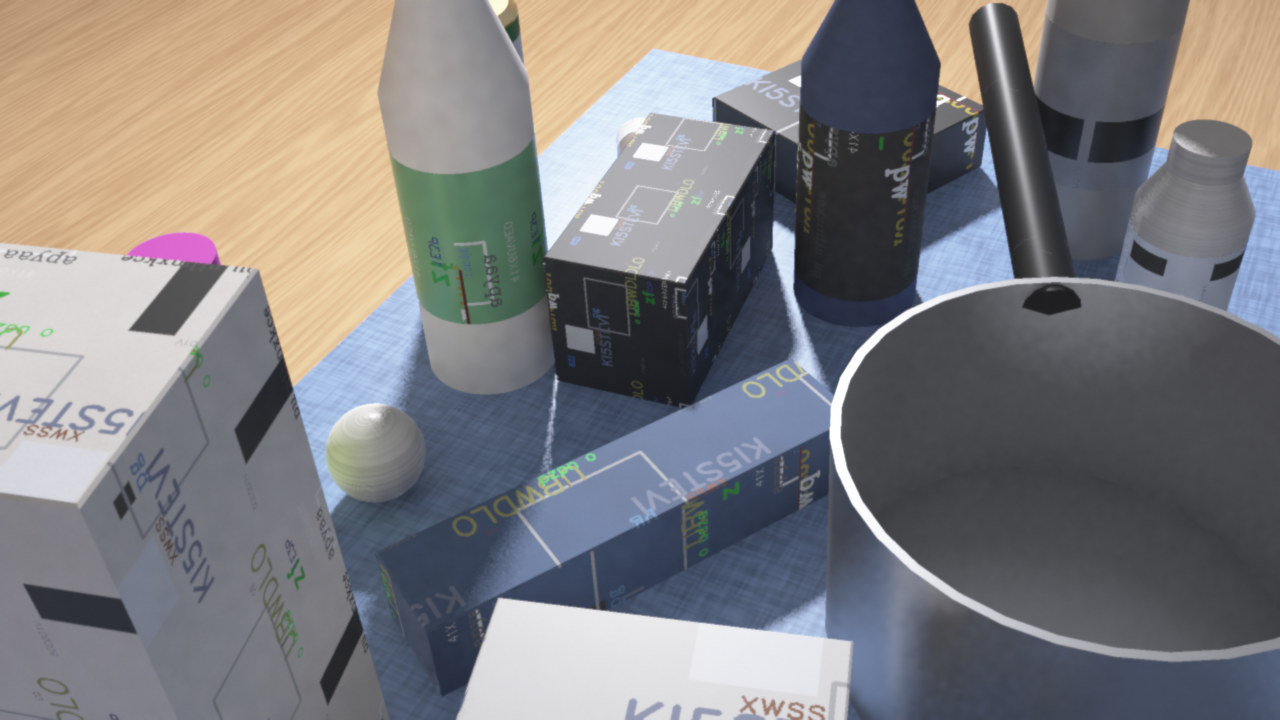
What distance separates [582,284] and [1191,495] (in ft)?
0.830

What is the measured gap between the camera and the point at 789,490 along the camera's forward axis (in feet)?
1.661

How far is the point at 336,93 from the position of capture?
229.5 centimetres

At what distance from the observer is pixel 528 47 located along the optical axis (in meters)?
2.397

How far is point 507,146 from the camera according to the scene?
51.0 centimetres

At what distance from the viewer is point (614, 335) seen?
0.554m

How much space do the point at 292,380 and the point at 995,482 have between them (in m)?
1.319

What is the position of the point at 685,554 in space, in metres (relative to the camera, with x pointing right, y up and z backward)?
(0.017, -0.074, -0.491)

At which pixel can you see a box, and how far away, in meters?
(614, 517), 0.470 meters

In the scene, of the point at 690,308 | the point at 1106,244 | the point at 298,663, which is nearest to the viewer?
the point at 298,663

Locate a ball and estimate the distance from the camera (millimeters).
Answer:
(375, 453), 507 millimeters

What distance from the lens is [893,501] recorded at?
20.23 inches

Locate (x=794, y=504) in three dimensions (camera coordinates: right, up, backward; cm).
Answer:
(6.1, -5.7, -51.3)

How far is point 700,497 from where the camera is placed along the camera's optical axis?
47.7cm

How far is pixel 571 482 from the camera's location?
0.485 m

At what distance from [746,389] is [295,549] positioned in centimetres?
22.5

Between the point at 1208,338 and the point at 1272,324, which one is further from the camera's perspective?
the point at 1272,324

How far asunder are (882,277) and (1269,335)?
0.598 feet

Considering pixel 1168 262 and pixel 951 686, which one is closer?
pixel 951 686
